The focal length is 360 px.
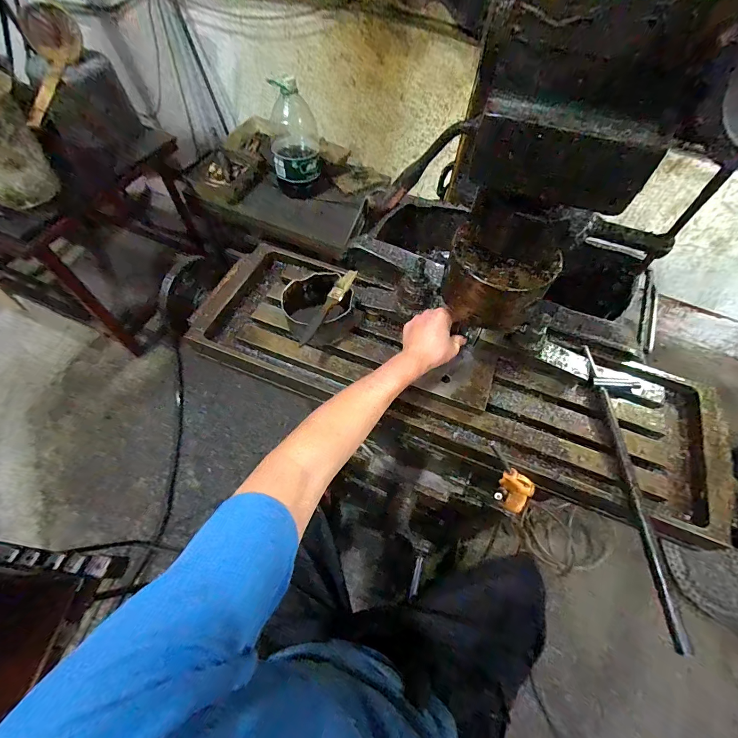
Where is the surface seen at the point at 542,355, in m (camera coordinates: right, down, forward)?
(0.255, -0.020, 0.523)

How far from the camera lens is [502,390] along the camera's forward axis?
0.535 meters

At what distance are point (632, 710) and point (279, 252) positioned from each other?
1.606 metres

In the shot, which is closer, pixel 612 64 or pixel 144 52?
pixel 612 64

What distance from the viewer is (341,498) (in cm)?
116.6

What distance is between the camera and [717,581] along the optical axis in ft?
3.940

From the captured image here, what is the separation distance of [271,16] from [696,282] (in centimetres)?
202.6

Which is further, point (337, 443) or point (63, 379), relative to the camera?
point (63, 379)

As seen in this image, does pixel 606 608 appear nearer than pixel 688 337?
Yes

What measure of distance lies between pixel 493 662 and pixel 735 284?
69.63 inches

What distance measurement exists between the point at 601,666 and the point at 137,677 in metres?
1.458

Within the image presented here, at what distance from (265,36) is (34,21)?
2.617 feet

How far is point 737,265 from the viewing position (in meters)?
1.370

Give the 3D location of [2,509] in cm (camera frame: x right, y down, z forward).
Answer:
(-125.3, 48.2, 121.5)

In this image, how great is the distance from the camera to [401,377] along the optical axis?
1.437ft

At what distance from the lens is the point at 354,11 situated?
48.75 inches

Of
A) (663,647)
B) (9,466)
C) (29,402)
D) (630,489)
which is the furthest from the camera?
(29,402)

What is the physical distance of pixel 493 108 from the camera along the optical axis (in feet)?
0.824

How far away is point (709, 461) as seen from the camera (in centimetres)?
49.4

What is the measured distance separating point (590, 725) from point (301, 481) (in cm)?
135.1

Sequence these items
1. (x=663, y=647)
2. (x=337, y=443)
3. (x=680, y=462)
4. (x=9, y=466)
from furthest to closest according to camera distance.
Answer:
(x=9, y=466), (x=663, y=647), (x=680, y=462), (x=337, y=443)

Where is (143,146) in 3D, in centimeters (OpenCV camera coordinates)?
(-79.6, -78.6, 125.7)

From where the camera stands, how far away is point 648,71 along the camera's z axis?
0.679 feet
